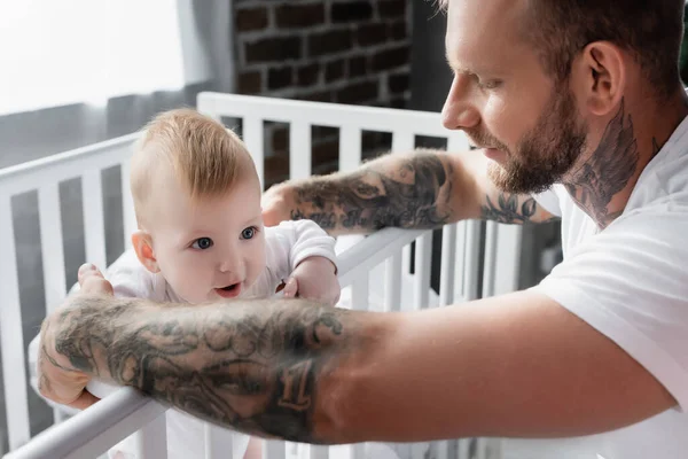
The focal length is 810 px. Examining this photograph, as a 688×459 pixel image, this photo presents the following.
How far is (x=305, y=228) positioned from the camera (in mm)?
1232

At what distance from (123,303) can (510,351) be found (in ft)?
1.32

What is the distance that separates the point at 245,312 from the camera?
0.79 m

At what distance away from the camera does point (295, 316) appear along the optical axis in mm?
781

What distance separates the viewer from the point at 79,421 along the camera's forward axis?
2.22 feet

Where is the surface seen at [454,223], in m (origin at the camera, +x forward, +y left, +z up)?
(1.46, -0.20, 0.01)

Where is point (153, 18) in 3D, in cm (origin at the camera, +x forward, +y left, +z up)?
(187, 44, 49)

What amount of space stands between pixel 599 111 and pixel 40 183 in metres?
1.05

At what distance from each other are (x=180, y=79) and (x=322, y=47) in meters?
0.54

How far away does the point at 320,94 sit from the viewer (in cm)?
239

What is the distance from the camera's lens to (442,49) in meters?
2.63

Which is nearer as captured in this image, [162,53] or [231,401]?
[231,401]

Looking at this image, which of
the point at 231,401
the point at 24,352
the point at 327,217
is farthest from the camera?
the point at 24,352

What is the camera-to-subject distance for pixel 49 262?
1.57 m

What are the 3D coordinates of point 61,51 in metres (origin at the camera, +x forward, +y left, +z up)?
(1.69, 0.59, 0.37)

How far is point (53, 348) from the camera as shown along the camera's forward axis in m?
0.85

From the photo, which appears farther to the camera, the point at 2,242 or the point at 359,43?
the point at 359,43

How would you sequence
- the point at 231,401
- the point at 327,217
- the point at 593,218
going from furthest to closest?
1. the point at 327,217
2. the point at 593,218
3. the point at 231,401

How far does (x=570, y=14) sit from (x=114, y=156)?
1.06m

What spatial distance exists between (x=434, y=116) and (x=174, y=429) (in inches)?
32.7

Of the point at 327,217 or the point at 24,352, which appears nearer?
the point at 327,217

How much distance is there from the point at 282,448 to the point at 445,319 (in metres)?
0.36

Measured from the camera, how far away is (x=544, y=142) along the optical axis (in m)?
0.98
